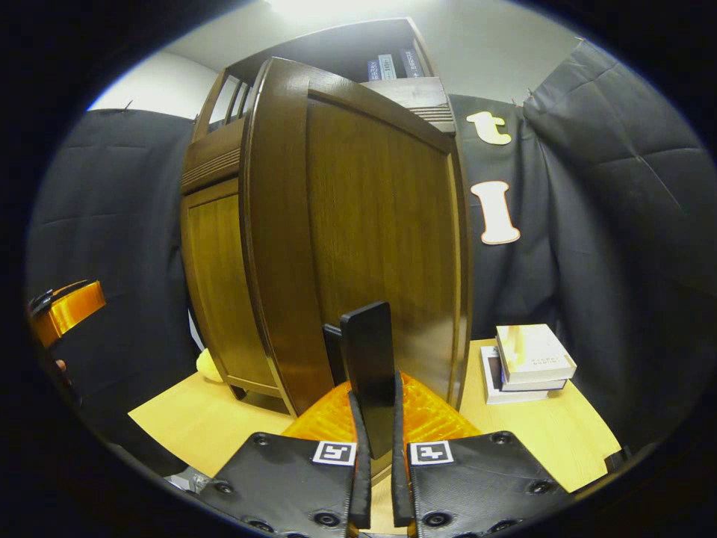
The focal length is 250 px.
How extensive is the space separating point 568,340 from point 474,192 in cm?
84.7

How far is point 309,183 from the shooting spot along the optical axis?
0.143 m

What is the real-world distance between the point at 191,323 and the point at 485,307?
1370mm

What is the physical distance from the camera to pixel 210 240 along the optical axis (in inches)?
16.23

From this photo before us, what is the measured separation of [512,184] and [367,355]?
1158mm

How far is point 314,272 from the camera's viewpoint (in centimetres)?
15.1

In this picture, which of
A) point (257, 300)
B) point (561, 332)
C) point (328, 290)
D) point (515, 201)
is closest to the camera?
point (257, 300)

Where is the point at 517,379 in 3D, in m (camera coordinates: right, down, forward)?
(0.359, 0.290, 0.410)

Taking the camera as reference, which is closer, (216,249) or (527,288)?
(216,249)

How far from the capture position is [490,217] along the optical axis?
36.52 inches

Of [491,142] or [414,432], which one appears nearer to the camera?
[414,432]

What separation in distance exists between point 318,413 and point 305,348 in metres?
0.059

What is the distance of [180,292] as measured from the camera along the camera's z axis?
2.670 feet

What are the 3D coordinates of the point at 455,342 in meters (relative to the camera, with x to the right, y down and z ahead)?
(0.147, 0.129, 0.332)

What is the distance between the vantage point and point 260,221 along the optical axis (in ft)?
0.400

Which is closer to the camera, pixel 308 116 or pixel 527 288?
pixel 308 116

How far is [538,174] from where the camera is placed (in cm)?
81.8

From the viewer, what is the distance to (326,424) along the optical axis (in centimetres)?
8.2

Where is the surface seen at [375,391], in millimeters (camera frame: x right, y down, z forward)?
(7, 73, 111)

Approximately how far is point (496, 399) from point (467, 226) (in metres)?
0.488

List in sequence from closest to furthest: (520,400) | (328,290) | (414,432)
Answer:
(414,432) → (328,290) → (520,400)

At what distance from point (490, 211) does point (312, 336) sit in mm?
1044

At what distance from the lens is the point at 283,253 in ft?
0.440
